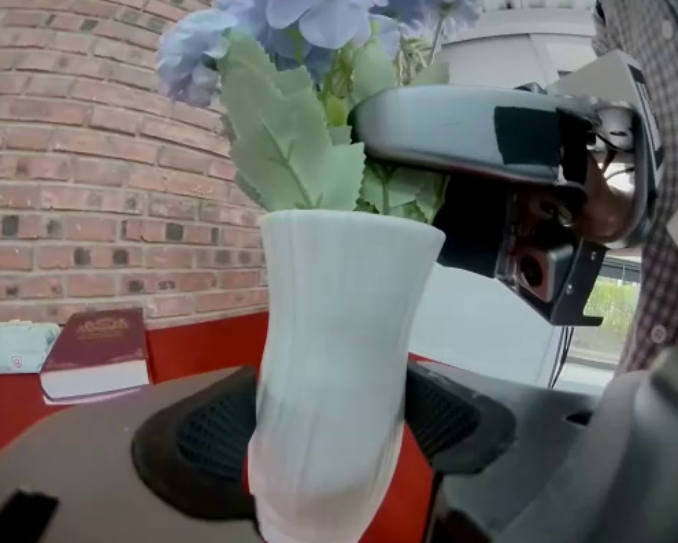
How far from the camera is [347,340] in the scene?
6.2 cm

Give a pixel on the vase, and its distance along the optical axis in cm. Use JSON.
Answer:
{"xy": [336, 329], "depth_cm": 6.2}

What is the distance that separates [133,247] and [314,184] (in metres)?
0.50

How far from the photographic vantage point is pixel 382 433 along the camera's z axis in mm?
68

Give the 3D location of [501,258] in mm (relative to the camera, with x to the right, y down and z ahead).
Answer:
(105, -8, 115)

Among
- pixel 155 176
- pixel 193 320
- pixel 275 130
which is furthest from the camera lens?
pixel 193 320

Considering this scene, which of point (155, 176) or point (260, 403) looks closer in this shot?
point (260, 403)

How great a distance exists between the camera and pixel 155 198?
13.53 inches

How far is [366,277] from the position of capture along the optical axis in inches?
2.32

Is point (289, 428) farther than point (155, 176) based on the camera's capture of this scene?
No

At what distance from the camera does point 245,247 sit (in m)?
0.55

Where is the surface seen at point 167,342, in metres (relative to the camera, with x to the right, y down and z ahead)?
(-0.354, 0.150, 0.341)

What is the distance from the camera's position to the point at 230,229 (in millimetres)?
506

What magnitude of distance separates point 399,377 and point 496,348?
55.57 inches

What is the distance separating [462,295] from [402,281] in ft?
4.44

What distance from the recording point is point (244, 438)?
6.7 centimetres

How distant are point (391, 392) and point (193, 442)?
6.9cm

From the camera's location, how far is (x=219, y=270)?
500 mm
